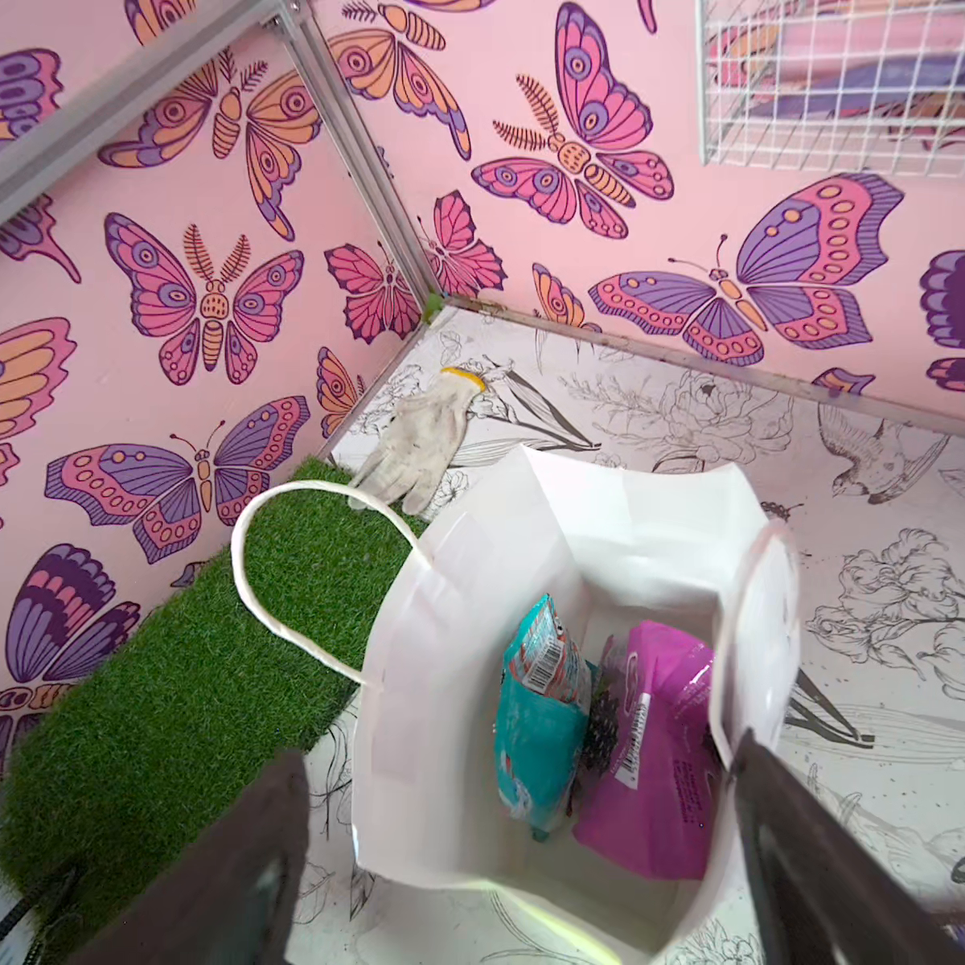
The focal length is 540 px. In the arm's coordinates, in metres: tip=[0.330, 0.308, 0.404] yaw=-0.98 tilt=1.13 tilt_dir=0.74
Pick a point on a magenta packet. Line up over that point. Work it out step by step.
Magenta packet: pixel (654, 751)
Spot straight below the gripper: (661, 867)
Gap right in the picture: about 0.004 m
Gap up in the picture: about 0.051 m
Picture right, in the arm's axes = (cos(yaw), sin(yaw)) = (cos(-0.98), sin(-0.98)) = (0.557, -0.830)
Picture up, in the arm's axes = (-sin(yaw), cos(yaw)) = (0.830, 0.557)
Move = gap right * picture right + gap up * picture up = 0.004 * (0.557, -0.830) + 0.051 * (0.830, 0.557) = (0.045, 0.025) m
Target = tip + move = (0.330, 0.308) + (0.045, 0.025) = (0.375, 0.333) m
Length of the move = sqrt(0.045^2 + 0.025^2) = 0.051 m
Lined up to begin with (within 0.02 m)? 0.051 >= 0.02, so no
